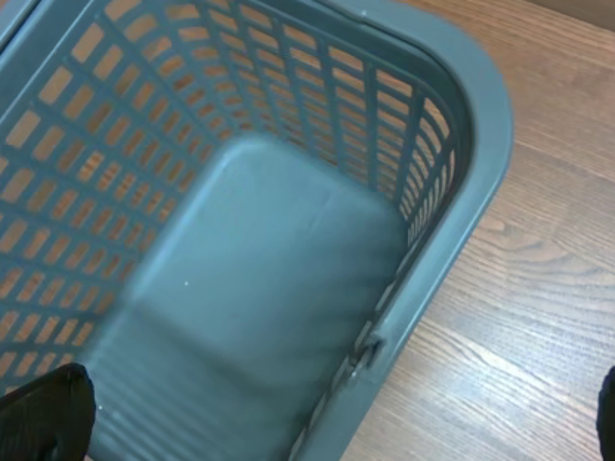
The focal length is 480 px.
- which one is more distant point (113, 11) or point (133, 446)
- point (133, 446)
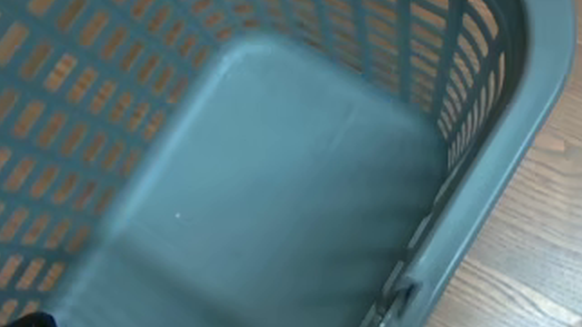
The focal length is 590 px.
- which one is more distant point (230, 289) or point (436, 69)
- point (230, 289)
